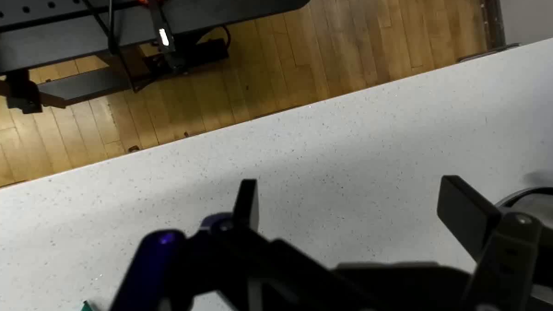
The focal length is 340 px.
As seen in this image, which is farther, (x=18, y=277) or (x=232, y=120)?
(x=232, y=120)

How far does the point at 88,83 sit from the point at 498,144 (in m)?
1.159

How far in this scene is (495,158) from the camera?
0.558 m

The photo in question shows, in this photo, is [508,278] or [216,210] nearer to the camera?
[508,278]

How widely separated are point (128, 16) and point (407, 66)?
131.6cm

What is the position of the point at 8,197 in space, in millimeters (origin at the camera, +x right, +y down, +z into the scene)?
(-301, 48, 387)

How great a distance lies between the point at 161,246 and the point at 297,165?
14.71 inches

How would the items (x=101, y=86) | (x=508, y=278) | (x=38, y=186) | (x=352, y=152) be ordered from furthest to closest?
1. (x=101, y=86)
2. (x=352, y=152)
3. (x=38, y=186)
4. (x=508, y=278)

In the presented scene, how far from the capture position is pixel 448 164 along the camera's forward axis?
1.755 ft

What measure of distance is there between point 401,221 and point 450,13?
1.350 metres

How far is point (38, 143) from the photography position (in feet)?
3.768

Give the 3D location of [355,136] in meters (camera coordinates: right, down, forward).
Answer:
(0.116, -0.028, 0.490)

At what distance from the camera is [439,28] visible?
147.8 centimetres

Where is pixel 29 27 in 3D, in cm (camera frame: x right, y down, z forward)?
(-27.2, -14.1, 37.6)

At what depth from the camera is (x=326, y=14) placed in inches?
52.95

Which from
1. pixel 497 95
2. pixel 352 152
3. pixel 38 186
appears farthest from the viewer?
pixel 497 95

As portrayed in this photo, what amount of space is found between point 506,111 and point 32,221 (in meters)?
0.702

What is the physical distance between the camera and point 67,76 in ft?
3.722

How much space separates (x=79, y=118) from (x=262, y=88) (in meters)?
0.650

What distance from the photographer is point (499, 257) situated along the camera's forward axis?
0.085 metres

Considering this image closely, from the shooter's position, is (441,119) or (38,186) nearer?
(38,186)

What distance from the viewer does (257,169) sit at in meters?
0.457

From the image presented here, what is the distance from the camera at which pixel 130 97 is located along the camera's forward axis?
120.3cm
